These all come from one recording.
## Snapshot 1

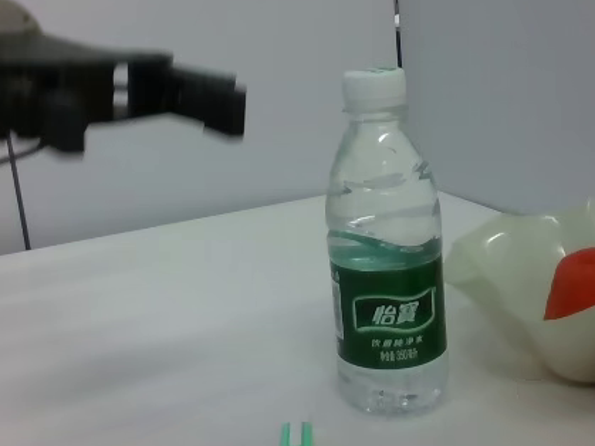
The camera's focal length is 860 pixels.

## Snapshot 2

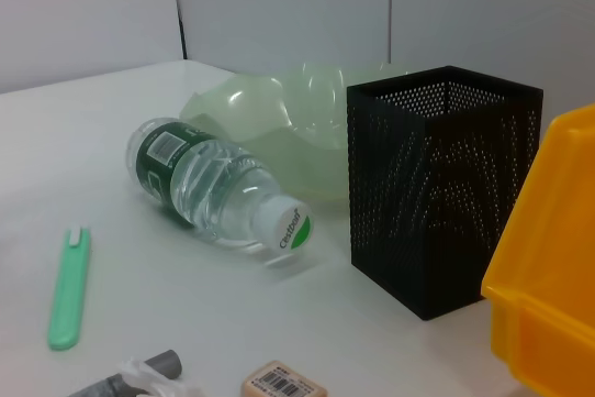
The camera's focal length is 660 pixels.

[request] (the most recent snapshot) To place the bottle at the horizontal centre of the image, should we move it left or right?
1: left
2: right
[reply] 2
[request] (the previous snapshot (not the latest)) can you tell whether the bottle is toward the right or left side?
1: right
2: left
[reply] 1
